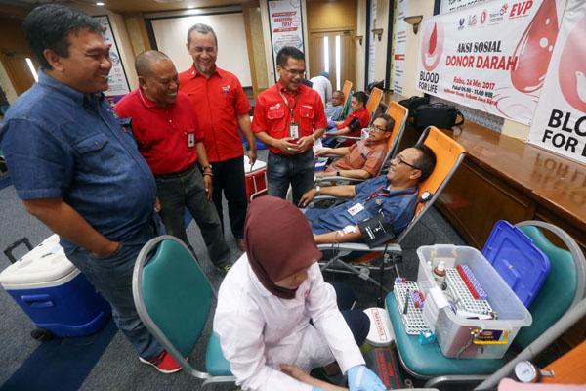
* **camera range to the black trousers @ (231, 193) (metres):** 2.89
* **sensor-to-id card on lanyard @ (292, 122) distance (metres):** 2.80
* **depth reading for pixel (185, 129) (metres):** 2.20
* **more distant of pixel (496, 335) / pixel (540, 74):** pixel (540, 74)
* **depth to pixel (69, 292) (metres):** 2.13
